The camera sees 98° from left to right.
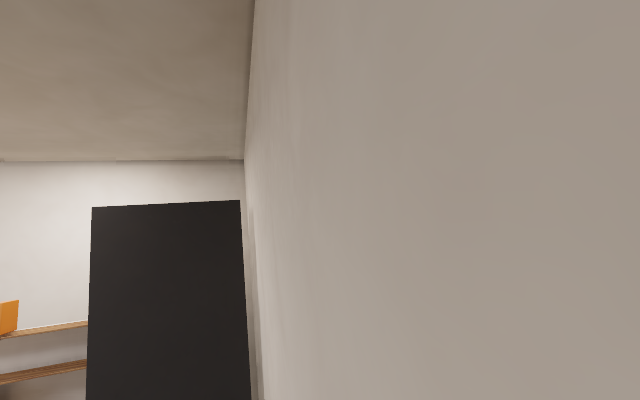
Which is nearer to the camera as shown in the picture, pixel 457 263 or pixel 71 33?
pixel 457 263

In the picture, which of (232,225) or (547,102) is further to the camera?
(232,225)

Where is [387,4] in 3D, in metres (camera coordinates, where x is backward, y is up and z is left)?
(-0.223, 0.155, -0.054)

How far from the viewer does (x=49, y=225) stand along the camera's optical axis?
246.0cm

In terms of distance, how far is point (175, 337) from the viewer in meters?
1.858

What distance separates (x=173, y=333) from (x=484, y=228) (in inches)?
86.18

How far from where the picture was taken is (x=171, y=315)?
1875 mm

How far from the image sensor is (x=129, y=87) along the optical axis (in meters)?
1.627

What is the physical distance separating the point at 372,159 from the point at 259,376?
2578 millimetres

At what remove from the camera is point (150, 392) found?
1766mm

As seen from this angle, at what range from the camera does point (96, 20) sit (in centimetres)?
117.0

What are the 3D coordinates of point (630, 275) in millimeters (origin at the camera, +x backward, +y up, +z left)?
(-93, -25, -103)

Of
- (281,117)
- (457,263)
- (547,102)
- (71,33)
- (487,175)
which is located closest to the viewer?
(547,102)

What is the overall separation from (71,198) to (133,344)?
160.1 centimetres

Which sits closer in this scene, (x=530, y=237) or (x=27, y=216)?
(x=530, y=237)

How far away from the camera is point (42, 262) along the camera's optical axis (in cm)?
239.8

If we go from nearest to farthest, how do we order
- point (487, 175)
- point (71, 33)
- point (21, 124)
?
point (487, 175)
point (71, 33)
point (21, 124)

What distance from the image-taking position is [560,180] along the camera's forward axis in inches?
4.40

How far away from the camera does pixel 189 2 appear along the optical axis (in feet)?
3.715

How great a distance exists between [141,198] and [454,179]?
3.104 m

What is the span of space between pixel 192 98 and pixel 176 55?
40.8cm

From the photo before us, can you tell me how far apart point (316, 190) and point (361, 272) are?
17.8cm

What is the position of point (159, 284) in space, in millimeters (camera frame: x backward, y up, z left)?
(-1889, -567, 1077)
